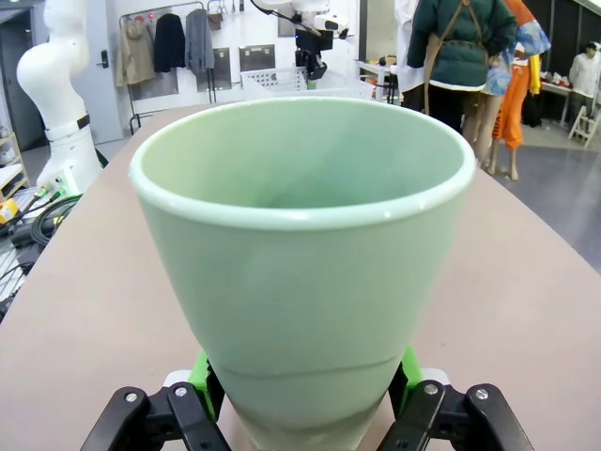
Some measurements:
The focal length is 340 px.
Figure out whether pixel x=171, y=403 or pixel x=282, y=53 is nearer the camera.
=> pixel x=171, y=403
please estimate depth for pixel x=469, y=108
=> 1820 mm
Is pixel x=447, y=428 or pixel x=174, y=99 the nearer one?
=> pixel x=447, y=428
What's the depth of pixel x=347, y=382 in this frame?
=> 82 mm
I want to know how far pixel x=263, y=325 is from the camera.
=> 66 mm
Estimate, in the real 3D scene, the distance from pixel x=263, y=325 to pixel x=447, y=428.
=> 70 mm
